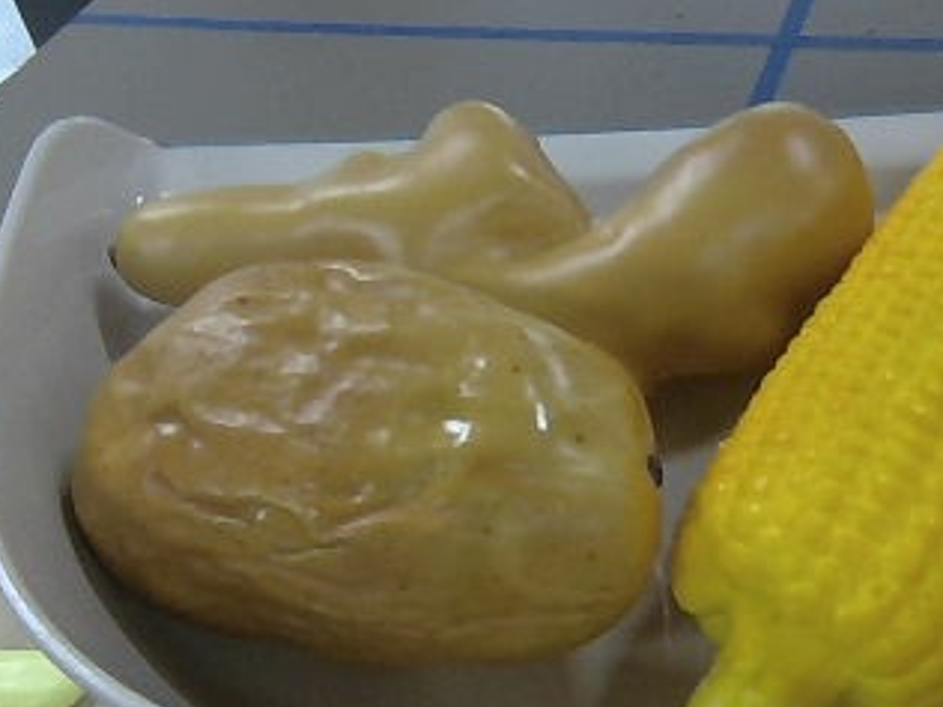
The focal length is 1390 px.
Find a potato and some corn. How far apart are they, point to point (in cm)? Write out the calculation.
Potato: at (347, 460), depth ≈ 17.0 cm
Corn: at (884, 505), depth ≈ 16.7 cm
Gap in the image plane ≈ 6.5 cm
Depth gap = 17.0 − 16.7 = 0.3 cm
Straight-line distance = √(gap in the image plane² + depth gap²) = √(6.5² + 0.3²) = 6.5 cm
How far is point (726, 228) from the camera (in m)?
0.194
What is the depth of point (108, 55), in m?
0.732
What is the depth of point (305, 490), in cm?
17.0
